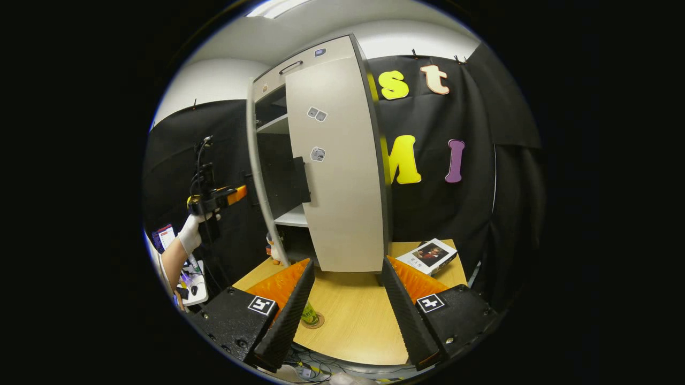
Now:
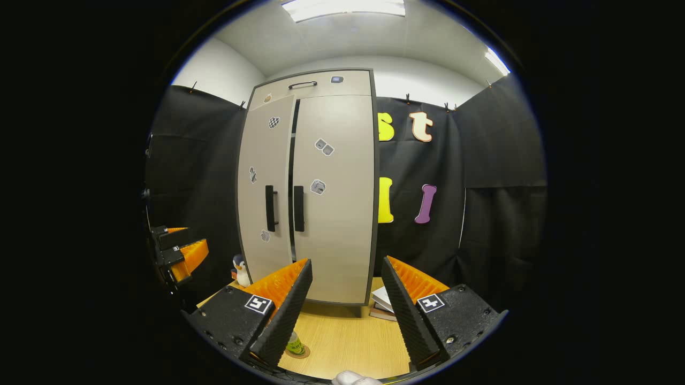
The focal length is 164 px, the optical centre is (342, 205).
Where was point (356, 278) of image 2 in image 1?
[370, 248]
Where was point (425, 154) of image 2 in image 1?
[446, 107]
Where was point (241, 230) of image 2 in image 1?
[265, 205]
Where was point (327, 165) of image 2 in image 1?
[323, 131]
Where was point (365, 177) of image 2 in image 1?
[364, 138]
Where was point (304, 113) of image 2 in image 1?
[291, 91]
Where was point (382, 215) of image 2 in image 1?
[406, 175]
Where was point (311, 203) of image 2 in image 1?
[314, 172]
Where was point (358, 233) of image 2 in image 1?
[366, 199]
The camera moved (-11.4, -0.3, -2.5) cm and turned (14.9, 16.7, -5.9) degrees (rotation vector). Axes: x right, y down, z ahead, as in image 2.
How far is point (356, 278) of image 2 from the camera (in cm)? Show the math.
Same point in image 1: (370, 248)
Lens distortion: too large to triangulate
Estimated depth ≈ 48.2 cm
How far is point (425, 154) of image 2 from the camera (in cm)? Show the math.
Same point in image 1: (446, 107)
Lens distortion: too large to triangulate
Estimated depth ≈ 95.0 cm
